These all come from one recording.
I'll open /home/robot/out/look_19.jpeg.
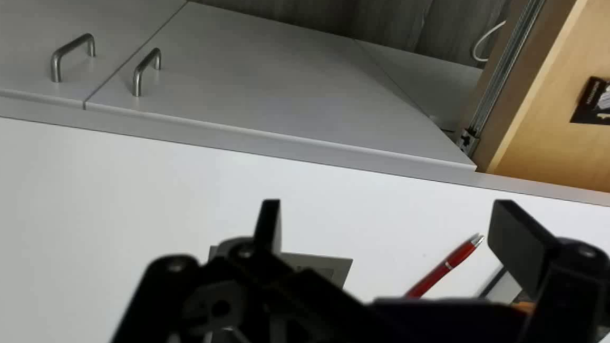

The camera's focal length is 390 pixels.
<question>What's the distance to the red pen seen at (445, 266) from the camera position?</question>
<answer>About 0.481 metres from the camera.</answer>
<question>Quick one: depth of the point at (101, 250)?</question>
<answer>Maybe 0.420 metres.</answer>
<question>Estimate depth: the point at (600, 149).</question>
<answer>Close to 0.612 metres.</answer>
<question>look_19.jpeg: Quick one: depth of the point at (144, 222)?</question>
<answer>Looks like 0.408 metres.</answer>
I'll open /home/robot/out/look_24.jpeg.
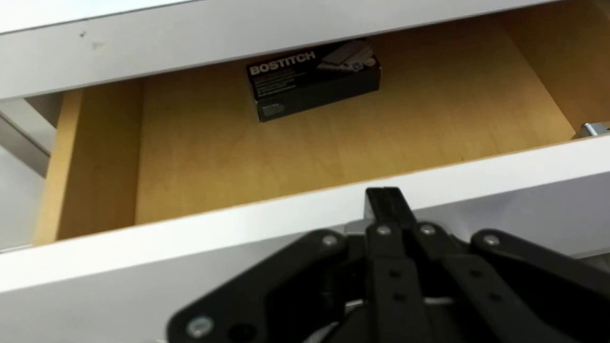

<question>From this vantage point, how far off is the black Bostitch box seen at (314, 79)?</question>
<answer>The depth is 0.327 metres.</answer>
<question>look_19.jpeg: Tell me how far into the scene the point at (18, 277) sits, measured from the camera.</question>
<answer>The depth is 0.427 metres.</answer>
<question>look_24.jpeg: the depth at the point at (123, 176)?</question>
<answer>Roughly 0.302 metres from the viewpoint.</answer>
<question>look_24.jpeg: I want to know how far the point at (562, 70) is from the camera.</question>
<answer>It's about 0.305 metres away.</answer>
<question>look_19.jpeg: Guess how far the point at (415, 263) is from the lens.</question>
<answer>Close to 0.479 metres.</answer>
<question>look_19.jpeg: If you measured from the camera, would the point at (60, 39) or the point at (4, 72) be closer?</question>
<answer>That would be the point at (4, 72).</answer>
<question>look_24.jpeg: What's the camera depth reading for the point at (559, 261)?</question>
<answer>0.107 metres or so.</answer>
